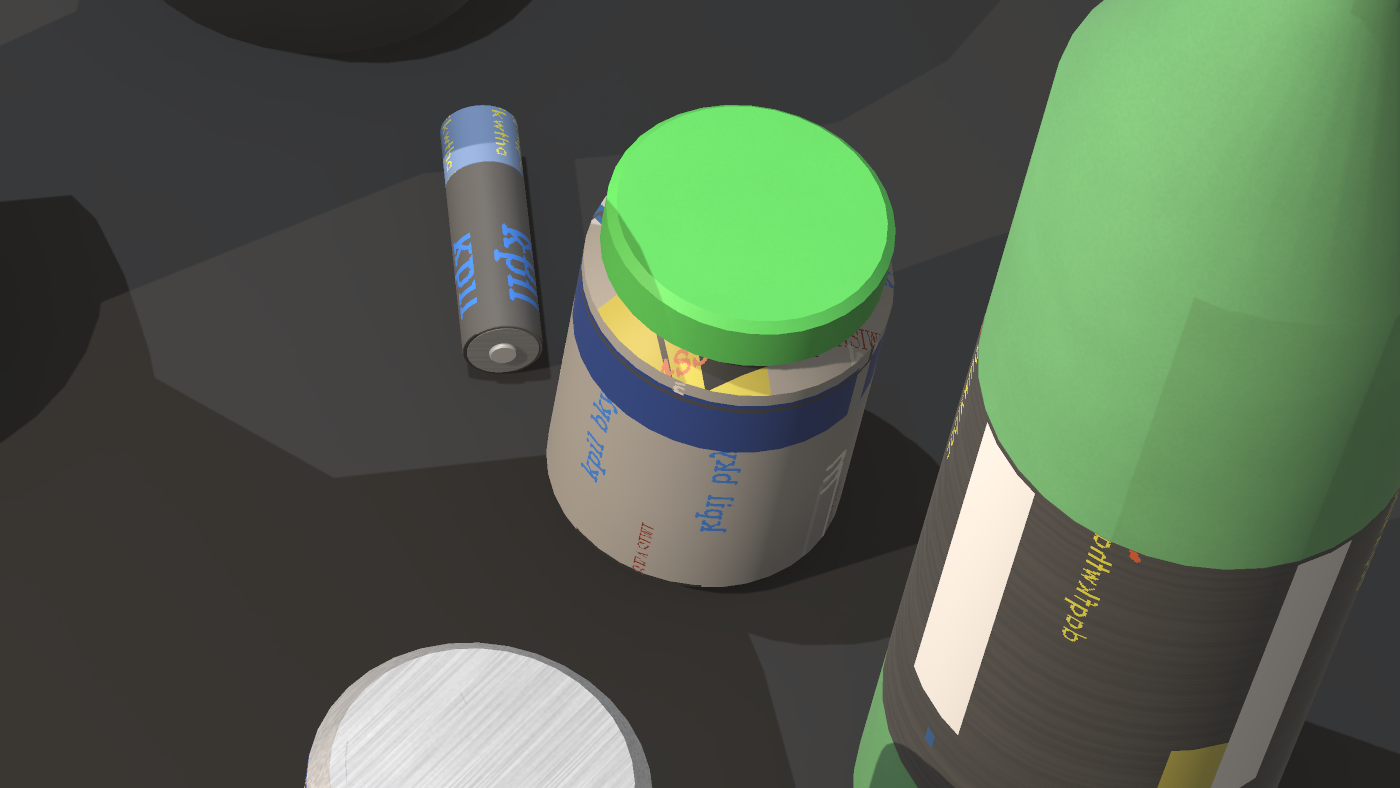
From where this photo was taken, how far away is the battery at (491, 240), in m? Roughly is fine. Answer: Somewhere near 1.21 meters.
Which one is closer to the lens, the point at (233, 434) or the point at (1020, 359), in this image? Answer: I'd say the point at (1020, 359).
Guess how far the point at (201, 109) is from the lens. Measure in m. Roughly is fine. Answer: Estimated at 1.25 meters.
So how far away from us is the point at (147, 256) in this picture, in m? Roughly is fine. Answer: I'd say 1.22 meters.
